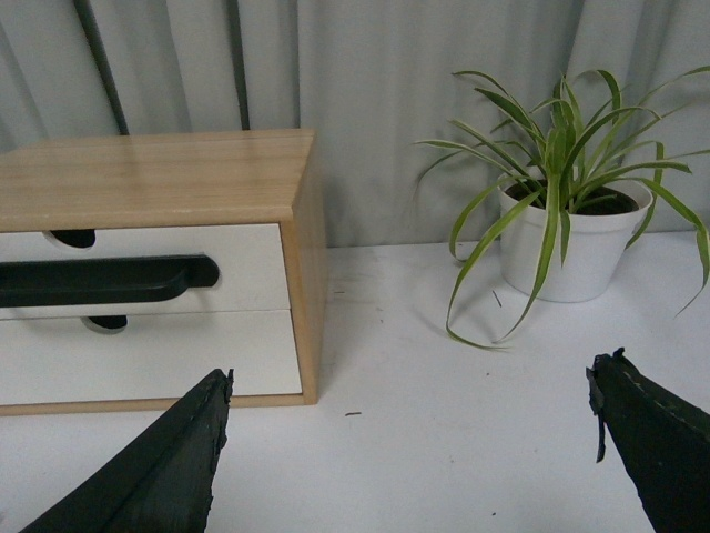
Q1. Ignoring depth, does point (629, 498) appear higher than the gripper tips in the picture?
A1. No

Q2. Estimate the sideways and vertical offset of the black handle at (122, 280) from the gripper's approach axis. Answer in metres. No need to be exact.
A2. Left 0.18m, down 0.10m

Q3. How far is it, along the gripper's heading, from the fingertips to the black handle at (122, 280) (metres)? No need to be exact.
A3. About 0.20m

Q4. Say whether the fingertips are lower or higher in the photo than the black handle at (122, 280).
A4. Lower

